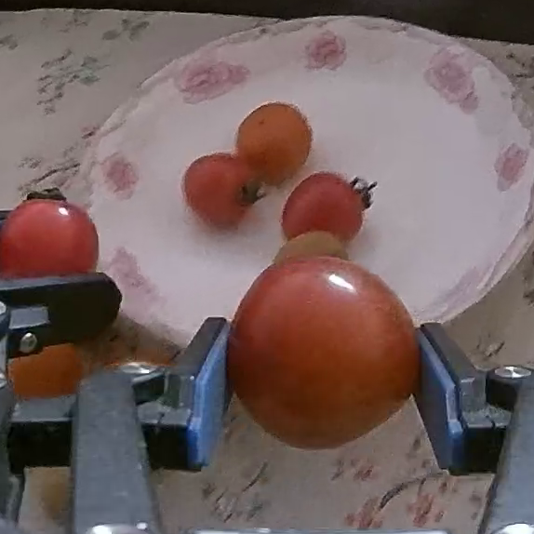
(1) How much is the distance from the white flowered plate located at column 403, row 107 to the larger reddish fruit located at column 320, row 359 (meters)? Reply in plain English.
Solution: Straight-line distance, the white flowered plate located at column 403, row 107 to the larger reddish fruit located at column 320, row 359: 0.20 m.
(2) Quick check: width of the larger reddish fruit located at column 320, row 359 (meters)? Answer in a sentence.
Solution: The larger reddish fruit located at column 320, row 359 is approximately 0.04 m in width.
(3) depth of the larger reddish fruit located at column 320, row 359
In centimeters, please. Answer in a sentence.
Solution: The estimated depth of the larger reddish fruit located at column 320, row 359 from the camera is 13 cm.
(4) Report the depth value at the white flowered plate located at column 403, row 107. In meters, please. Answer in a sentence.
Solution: The white flowered plate located at column 403, row 107 lies at roughly 0.31 m from the camera.
